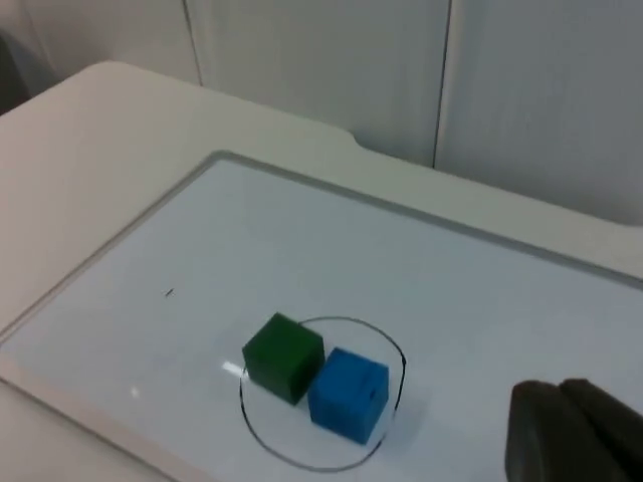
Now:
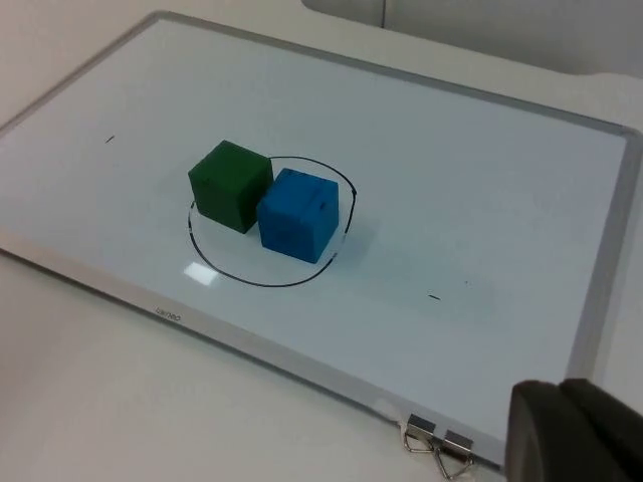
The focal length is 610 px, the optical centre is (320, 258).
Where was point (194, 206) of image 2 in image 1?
[245, 373]
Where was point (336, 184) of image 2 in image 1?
[386, 368]
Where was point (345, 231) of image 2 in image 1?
[394, 407]
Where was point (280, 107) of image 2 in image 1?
[332, 260]
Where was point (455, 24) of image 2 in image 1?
[506, 167]
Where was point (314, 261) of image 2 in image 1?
[364, 442]
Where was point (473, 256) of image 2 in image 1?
hidden
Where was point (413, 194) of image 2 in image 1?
[463, 365]
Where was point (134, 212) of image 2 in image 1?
[189, 376]
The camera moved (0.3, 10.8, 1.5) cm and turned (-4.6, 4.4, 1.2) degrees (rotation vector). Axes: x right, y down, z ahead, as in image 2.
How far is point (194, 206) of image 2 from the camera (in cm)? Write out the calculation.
In image 1: (245, 373)
Lens distortion: small
With the camera's turn undone = (245, 373) rotated by (4.6, -4.4, -1.2) degrees = (200, 326)
Parallax in y = 326 − 206 = 120 px
Pixels from centre = 326 − 258 = 68 px
Depth = (focal length × move down − pixels from centre × move ahead) ÷ parallax = (610 × 10.8 − 68 × 1.5) ÷ 120 = (6588 − 102) ÷ 120 = 6486 ÷ 120 = 54.0 cm
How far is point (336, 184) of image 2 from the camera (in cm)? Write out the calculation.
In image 1: (386, 368)
Lens distortion: small
With the camera's turn undone = (386, 368) rotated by (4.6, -4.4, -1.2) degrees = (340, 317)
Parallax in y = 317 − 184 = 133 px
Pixels from centre = 317 − 258 = 59 px
Depth = (focal length × move down − pixels from centre × move ahead) ÷ parallax = (610 × 10.8 − 59 × 1.5) ÷ 133 = (6588 − 88.5) ÷ 133 = 6499.5 ÷ 133 = 48.9 cm
